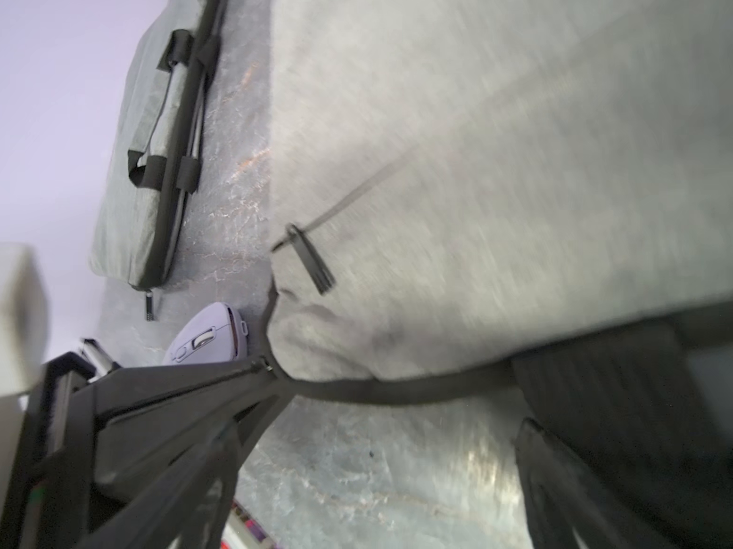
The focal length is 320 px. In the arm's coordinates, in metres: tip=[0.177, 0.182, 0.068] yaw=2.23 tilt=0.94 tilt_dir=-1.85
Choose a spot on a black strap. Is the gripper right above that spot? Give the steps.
Black strap: pixel (191, 165)
Going straight down, the gripper lands at: (455, 414)
Gap right in the picture ≈ -0.297 m
Gap up in the picture ≈ 0.211 m
Picture right, in the arm's axes = (cos(yaw), sin(yaw)) = (cos(2.23), sin(2.23)) = (-0.612, 0.790)
Picture up, in the arm's axes = (-sin(yaw), cos(yaw)) = (-0.790, -0.612)
Move = gap right × picture right + gap up × picture up = -0.297 × (-0.612, 0.790) + 0.211 × (-0.790, -0.612) = (0.015, -0.364) m
New position = tip + move = (0.177, 0.182) + (0.015, -0.364) = (0.192, -0.182) m
Length of the move = √(0.015² + (-0.364)²) = 0.364 m
Lined up (within 0.02 m)? 0.364 ≥ 0.02, so no
